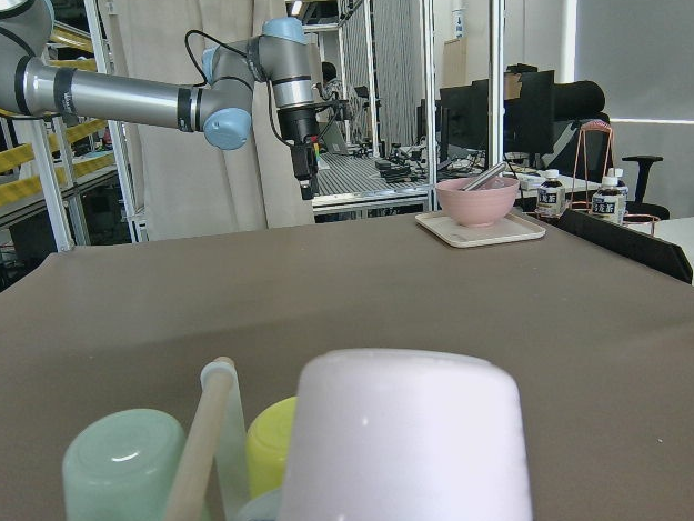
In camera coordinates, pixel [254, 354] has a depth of 692 millimetres.
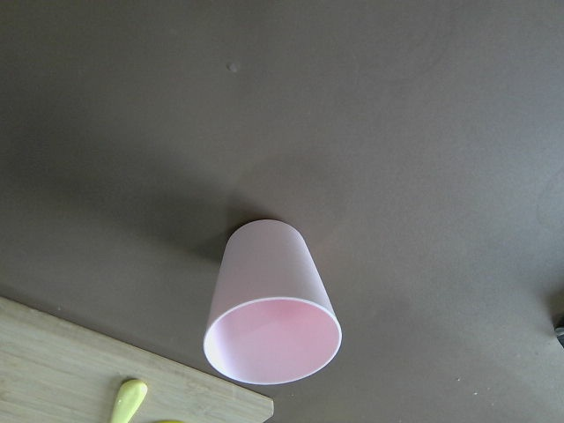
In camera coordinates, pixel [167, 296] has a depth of 314 millimetres.
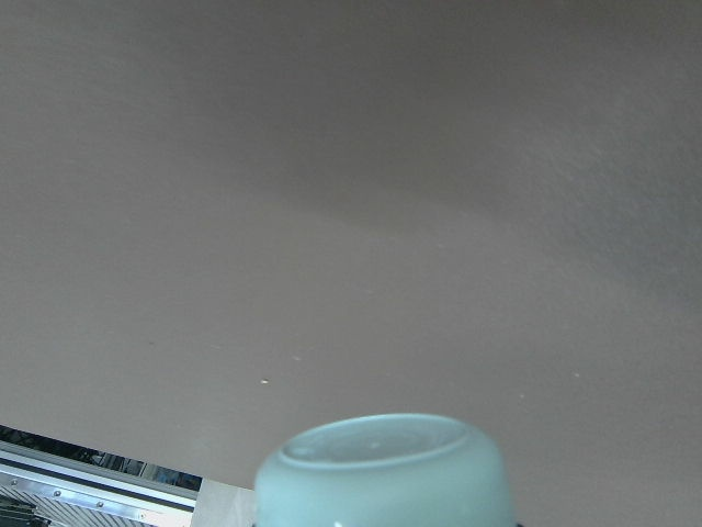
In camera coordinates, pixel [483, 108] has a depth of 120 millimetres.
